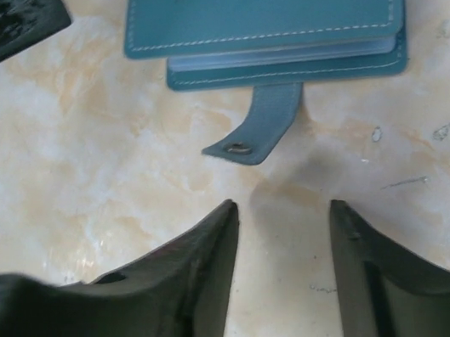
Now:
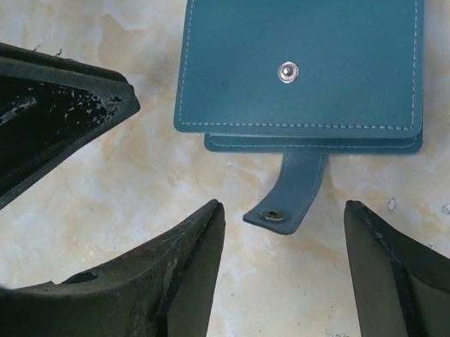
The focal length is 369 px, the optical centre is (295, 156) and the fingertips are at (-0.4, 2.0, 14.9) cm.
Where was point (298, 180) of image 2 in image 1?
[269, 113]
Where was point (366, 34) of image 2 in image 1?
out of view
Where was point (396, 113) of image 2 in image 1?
[372, 9]
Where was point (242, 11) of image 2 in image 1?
out of view
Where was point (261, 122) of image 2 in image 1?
[220, 38]
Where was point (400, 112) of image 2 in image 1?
[375, 7]
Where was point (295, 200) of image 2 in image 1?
[264, 132]
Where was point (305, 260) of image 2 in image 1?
[284, 206]
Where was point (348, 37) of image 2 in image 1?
out of view
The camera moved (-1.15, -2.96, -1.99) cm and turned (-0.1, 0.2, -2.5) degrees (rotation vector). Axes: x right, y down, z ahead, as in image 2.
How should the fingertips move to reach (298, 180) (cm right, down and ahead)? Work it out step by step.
In image 1: (269, 113)
Lens distortion: small
With the camera's turn undone = (269, 113) rotated by (0.1, -0.2, 2.5) degrees = (270, 111)
Shift in y = 111 - 180 = -69 px
Pixels from centre = 111 - 156 = -45 px
Depth = (focal length * move down - pixels from centre * move ahead) / shift = (369 * (-2.96) - (-45) * (-1.99)) / (-69) = (-1092.24 - 89.55) / (-69) = -1181.79 / (-69) = 17.1 cm
Right of the camera = (x - centre x) * depth / focal length = (298 - 295) * 17.1 / 369 = 0.1 cm
Down from the camera = (y - centre y) * depth / focal length = (180 - 156) * 17.1 / 369 = 1.1 cm
From the fingertips = (right, down, depth) - fingertips = (0.1, 1.1, 17.1) - (-0.4, 2.0, 14.9) = (0.5, -0.9, 2.2) cm
Would the fingertips close on that exact spot? no
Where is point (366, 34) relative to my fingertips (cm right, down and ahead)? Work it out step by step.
In image 1: out of view, so can't triangulate
Estimated depth ~ 14.1 cm
Right of the camera = (x - centre x) * depth / focal length = (366 - 295) * 14.1 / 369 = 2.7 cm
Down from the camera = (y - centre y) * depth / focal length = (34 - 156) * 14.1 / 369 = -4.7 cm
From the fingertips = (right, down, depth) - fingertips = (2.7, -4.7, 14.1) - (-0.4, 2.0, 14.9) = (3.1, -6.7, -0.8) cm
Would the fingertips close on that exact spot? no
